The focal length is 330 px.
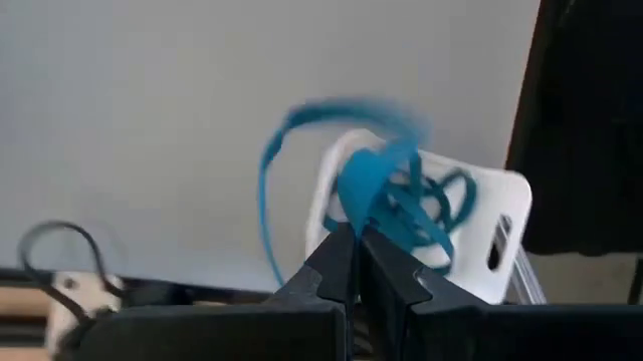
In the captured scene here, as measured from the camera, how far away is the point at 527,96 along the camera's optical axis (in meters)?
0.386

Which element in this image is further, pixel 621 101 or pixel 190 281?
pixel 621 101

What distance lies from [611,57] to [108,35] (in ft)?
1.992

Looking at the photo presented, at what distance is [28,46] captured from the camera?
27.8 centimetres

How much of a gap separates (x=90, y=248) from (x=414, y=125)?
348 mm

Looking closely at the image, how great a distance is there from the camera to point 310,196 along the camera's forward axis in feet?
1.130

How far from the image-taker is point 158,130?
0.307 metres

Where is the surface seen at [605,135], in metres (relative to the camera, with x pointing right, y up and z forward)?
(0.453, 0.078, 0.519)

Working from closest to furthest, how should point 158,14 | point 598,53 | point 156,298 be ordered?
point 156,298 < point 158,14 < point 598,53

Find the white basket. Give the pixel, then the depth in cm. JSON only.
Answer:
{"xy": [502, 215], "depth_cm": 35.9}

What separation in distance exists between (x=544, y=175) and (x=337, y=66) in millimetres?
450

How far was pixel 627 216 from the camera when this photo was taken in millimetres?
591

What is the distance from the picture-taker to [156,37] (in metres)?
0.299

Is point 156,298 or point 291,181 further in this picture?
point 291,181

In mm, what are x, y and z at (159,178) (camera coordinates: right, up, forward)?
(-159, 5, 311)

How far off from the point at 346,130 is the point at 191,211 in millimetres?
177

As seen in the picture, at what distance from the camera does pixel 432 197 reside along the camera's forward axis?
36.7 centimetres

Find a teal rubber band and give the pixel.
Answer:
(274, 145)

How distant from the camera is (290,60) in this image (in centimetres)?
32.7
